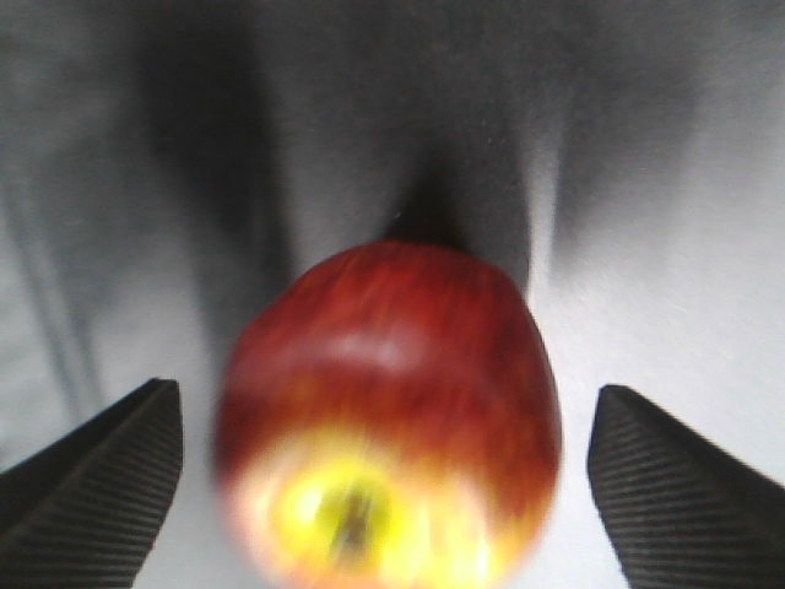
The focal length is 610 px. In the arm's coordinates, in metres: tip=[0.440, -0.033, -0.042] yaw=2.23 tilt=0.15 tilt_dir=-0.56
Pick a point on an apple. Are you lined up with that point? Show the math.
Apple: pixel (390, 419)
Spot straight below the gripper: (400, 420)
Error right in the picture: about 0.000 m
Error up in the picture: about 0.014 m
Picture right, in the arm's axes = (cos(yaw), sin(yaw)) = (cos(2.23), sin(2.23)) = (-0.612, 0.790)
Picture up, in the arm's axes = (-sin(yaw), cos(yaw)) = (-0.790, -0.612)
Move = error right * picture right + error up * picture up = 0.000 * (-0.612, 0.790) + 0.014 * (-0.790, -0.612) = (-0.011, -0.009) m
New position = tip + move = (0.440, -0.033) + (-0.011, -0.009) = (0.429, -0.042) m
Distance to move = sqrt((-0.011)^2 + (-0.009)^2) = 0.014 m
Lined up (within 0.02 m)? 0.014 < 0.02, so yes
